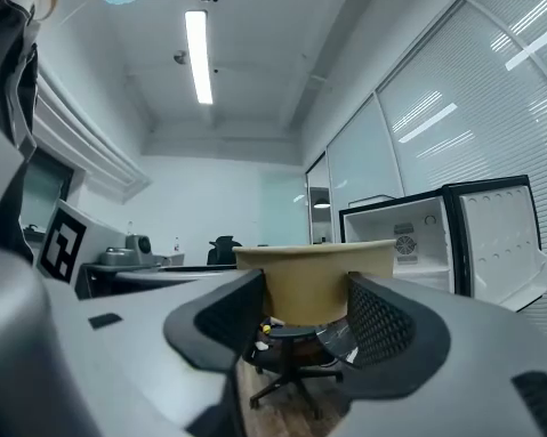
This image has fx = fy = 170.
Give me the depth of the point at column 315, row 35. Reply in plain English.
Estimated at 132 cm.
From where this photo was taken, how far away is the point at column 227, row 70? Reply in plain English.
201 cm.
I'm trying to tell which is farther from the camera, the point at column 434, row 251 or the point at column 195, row 144. Reply in plain English.
The point at column 195, row 144 is the more distant one.
Determine the additional camera distance of the point at column 273, row 119 over the point at column 158, row 218. Reply in plain English.
About 45 cm further away.
what is distance of the point at column 359, row 122 to the camera
Reply in plain English.
I'd estimate 144 cm.
What's the 3D distance the point at column 227, row 70 to the point at column 273, row 119? Reply in plain English.
Around 132 cm, point to point.
